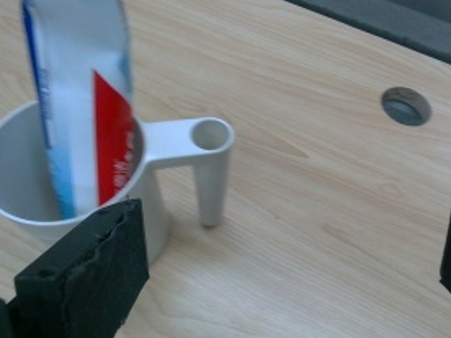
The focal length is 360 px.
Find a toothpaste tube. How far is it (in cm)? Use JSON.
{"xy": [75, 25], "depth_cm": 13.1}
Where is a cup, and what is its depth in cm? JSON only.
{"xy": [182, 142], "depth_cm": 17.1}
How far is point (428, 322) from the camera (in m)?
0.24
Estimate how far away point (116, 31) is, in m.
0.14
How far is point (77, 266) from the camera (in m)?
0.06
